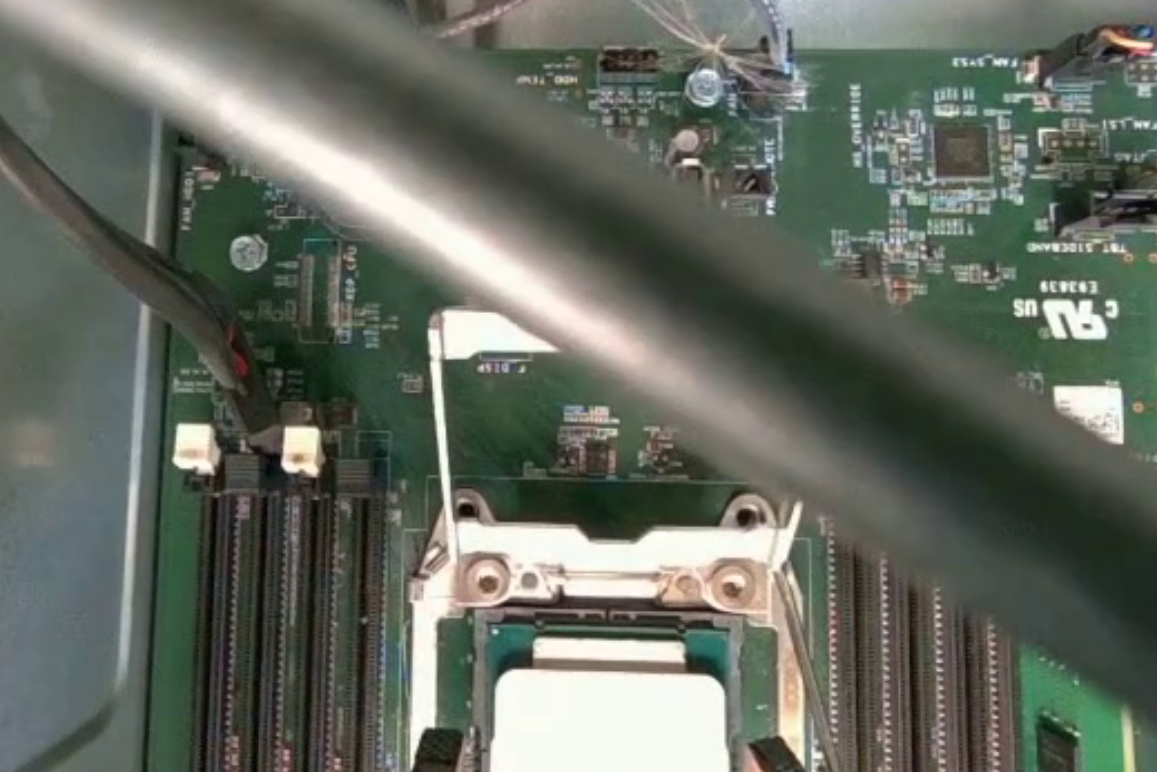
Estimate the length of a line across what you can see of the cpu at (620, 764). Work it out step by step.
Physical span ≈ 4.3 cm
Endpoints: (491, 764), (727, 764)
Span in the image = 727 - 491 = 236 px
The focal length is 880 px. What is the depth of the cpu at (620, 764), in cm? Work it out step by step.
Distance from the camera = focal length × physical span / span in the image = 880 × 4.3 / 236 = 16.0 cm
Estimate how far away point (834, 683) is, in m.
0.166
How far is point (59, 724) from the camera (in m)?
0.147
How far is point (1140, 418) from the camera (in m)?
0.170
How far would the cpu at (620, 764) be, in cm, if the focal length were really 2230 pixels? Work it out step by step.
Distance from the camera = focal length × physical span / span in the image = 2230 × 4.3 / 236 = 40.6 cm
